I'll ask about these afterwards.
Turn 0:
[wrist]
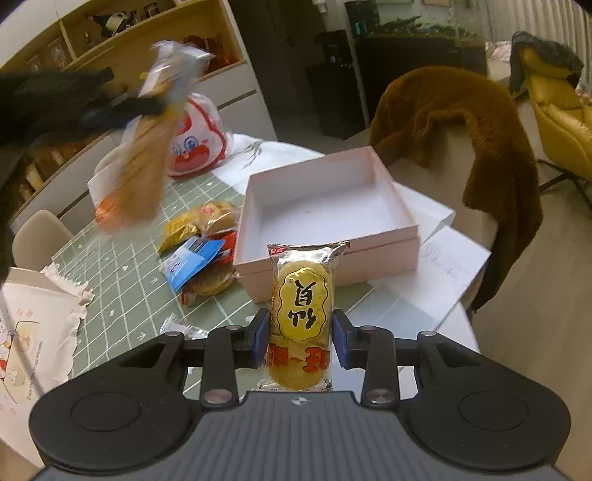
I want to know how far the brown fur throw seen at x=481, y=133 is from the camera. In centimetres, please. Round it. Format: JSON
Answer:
{"estimate_cm": 44}
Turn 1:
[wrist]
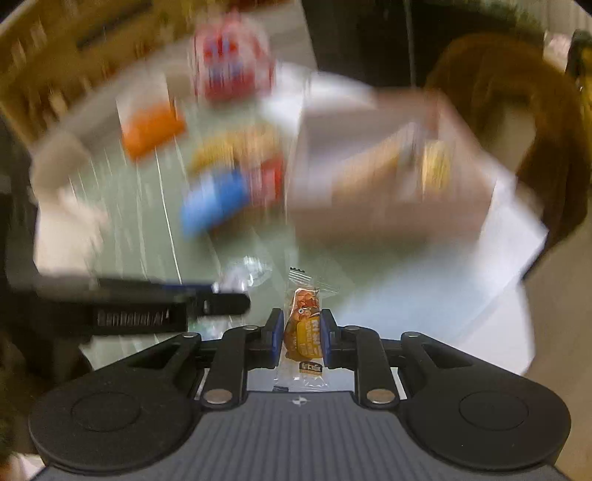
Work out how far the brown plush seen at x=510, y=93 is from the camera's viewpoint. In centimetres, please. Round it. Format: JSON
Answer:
{"estimate_cm": 39}
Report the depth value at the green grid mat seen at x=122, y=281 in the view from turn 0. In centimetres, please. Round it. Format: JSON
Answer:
{"estimate_cm": 43}
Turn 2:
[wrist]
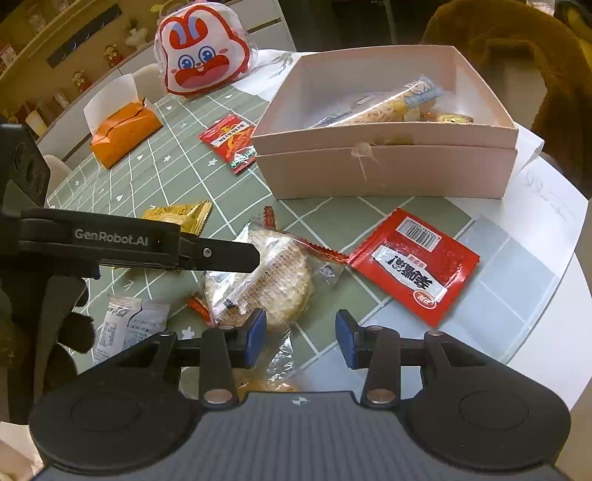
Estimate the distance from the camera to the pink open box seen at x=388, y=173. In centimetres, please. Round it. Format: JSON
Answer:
{"estimate_cm": 19}
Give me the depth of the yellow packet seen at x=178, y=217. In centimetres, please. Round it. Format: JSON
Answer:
{"estimate_cm": 25}
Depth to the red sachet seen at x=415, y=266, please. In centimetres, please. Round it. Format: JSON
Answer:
{"estimate_cm": 17}
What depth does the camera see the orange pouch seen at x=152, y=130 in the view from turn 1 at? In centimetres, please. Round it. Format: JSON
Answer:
{"estimate_cm": 50}
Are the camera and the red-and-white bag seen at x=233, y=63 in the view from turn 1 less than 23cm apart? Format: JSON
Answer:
{"estimate": false}
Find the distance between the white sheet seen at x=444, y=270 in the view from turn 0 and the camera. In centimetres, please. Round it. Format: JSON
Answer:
{"estimate_cm": 29}
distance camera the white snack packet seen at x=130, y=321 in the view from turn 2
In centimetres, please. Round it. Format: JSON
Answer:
{"estimate_cm": 21}
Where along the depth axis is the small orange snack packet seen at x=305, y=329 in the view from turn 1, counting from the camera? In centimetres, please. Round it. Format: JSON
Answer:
{"estimate_cm": 13}
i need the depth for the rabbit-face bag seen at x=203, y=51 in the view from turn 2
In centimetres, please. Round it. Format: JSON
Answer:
{"estimate_cm": 42}
